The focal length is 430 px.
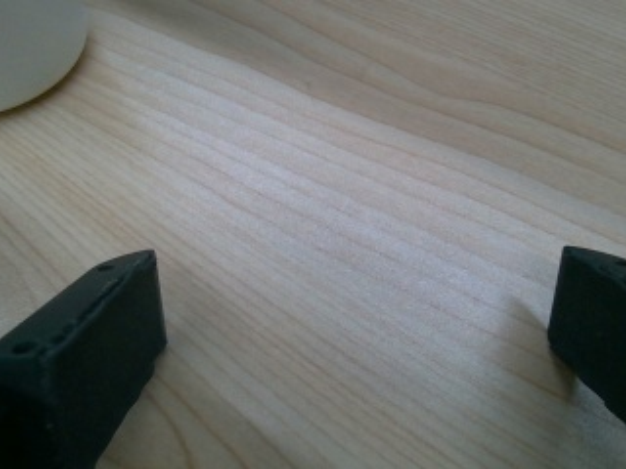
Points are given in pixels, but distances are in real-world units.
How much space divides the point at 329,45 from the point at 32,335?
123 millimetres

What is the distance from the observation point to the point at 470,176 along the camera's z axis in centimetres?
11.8

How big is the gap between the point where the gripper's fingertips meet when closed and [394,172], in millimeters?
27

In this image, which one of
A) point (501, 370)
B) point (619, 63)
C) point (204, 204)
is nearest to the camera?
point (501, 370)

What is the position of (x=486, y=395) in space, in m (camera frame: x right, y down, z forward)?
(0.038, 0.035, 0.091)

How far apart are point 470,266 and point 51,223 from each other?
109mm

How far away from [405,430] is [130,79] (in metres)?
0.130

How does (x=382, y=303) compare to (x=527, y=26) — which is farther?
(x=527, y=26)

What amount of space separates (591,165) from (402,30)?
2.98 inches

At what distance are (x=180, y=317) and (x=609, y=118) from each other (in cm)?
13.6

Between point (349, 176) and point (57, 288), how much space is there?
7.9cm

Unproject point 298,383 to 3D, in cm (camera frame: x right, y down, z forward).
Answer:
(-0.3, 3.3, 9.3)

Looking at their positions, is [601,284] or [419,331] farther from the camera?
[419,331]

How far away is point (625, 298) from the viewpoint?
0.066 metres

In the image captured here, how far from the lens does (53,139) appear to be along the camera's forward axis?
126mm

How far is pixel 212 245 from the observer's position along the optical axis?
0.109m

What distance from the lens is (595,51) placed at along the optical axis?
0.140 m

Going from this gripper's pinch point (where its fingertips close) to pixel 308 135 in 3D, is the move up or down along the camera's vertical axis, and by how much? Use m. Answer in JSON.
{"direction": "up", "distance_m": 0.036}

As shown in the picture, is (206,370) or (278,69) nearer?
(206,370)

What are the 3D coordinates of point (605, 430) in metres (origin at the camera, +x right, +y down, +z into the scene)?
(0.061, 0.041, 0.087)

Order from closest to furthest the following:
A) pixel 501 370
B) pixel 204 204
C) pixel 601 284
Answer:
1. pixel 601 284
2. pixel 501 370
3. pixel 204 204

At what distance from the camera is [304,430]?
0.089 meters

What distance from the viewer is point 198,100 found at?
0.132 meters

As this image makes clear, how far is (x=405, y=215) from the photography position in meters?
0.112

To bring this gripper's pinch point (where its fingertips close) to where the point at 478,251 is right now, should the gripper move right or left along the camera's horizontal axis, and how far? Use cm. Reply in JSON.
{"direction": "right", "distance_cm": 3.1}

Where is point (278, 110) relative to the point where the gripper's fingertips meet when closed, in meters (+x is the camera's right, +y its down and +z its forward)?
(-0.021, -0.044, 0.018)

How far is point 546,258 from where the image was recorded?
0.106m
